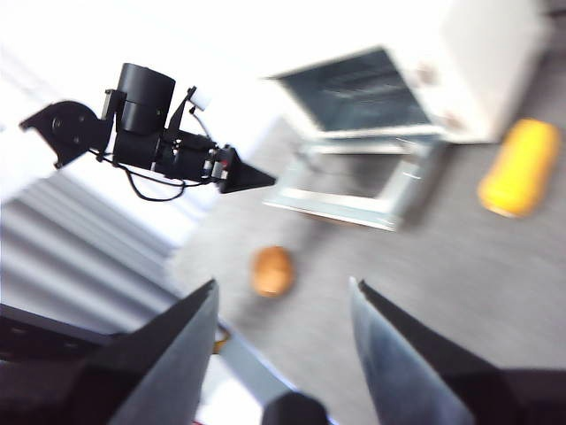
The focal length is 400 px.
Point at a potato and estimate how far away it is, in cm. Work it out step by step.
Location: (272, 270)
Edges: (272, 245), (272, 297)
Size in the image = 297 - 245 = 52 px
Actual size ≈ 8.1 cm
Depth = focal length * actual size / size in the image = 400 * 8.1 / 52 = 62.3 cm
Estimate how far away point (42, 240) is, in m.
1.378
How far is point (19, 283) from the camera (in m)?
1.370
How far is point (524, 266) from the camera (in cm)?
40.6
